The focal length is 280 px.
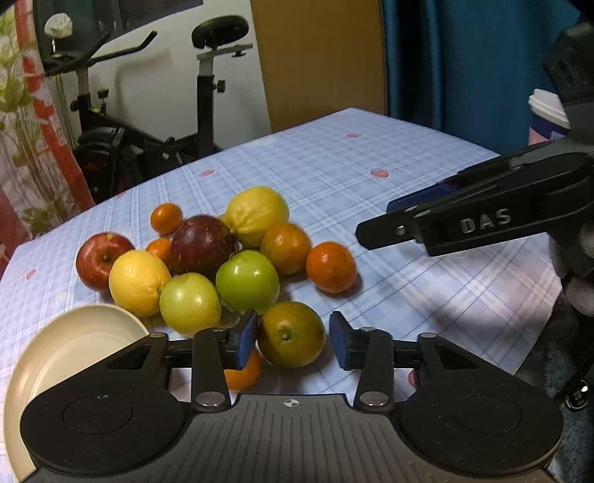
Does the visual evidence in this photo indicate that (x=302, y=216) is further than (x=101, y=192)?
No

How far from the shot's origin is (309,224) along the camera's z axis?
0.955ft

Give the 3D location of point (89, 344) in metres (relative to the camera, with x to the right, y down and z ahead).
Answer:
(-0.183, 0.086, 0.190)

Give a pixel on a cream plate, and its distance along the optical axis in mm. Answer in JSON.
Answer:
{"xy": [74, 342], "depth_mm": 190}

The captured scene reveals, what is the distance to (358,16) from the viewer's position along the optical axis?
0.489 meters

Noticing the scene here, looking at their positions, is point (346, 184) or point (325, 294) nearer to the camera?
point (325, 294)

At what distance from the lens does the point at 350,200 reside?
31.6 cm

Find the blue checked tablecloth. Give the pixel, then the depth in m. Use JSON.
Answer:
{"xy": [371, 178], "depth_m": 0.349}

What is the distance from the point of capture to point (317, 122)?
1.863ft

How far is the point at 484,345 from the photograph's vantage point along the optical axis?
0.160 m

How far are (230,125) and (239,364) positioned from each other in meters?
1.357

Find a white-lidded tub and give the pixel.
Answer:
[546,115]

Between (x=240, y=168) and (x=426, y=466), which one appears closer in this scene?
(x=426, y=466)

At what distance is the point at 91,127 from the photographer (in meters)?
0.899

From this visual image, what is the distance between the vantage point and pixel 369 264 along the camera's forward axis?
23.8cm

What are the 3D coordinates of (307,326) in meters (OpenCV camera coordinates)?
(0.007, 0.039, 0.139)

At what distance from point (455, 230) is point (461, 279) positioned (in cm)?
14.0

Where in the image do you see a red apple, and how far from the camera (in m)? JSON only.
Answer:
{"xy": [102, 255], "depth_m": 0.220}

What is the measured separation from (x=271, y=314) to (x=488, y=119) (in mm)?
571

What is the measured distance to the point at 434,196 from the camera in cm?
17.6

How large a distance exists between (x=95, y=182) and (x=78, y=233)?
93.0cm

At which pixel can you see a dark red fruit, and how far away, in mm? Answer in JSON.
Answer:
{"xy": [202, 243], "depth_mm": 211}

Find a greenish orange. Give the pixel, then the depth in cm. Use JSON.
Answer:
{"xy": [291, 334], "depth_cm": 13.6}
